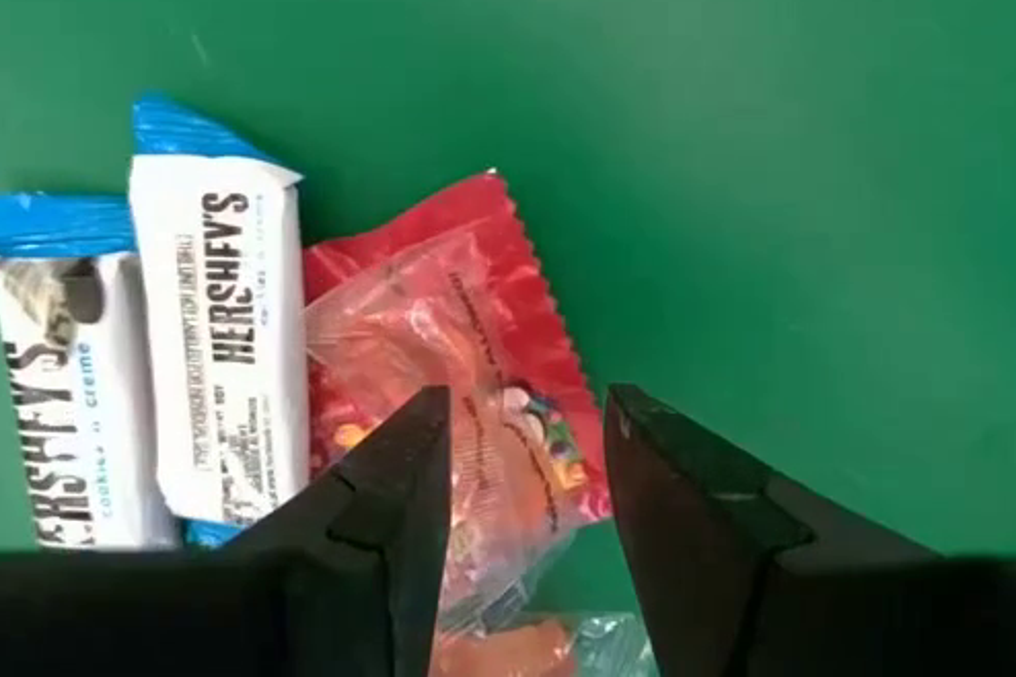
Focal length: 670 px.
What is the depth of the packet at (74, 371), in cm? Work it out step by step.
Real span ≈ 2.7 cm
Opposite edges: (10, 384), (144, 358)
Apparent span = √((144 − 10)² + (384 − 358)²) = 136 px
Depth = focal length × real span / apparent span = 670 × 2.7 / 136 = 13.3 cm
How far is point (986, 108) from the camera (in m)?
0.113
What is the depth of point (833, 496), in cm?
13.4
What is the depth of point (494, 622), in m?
0.138
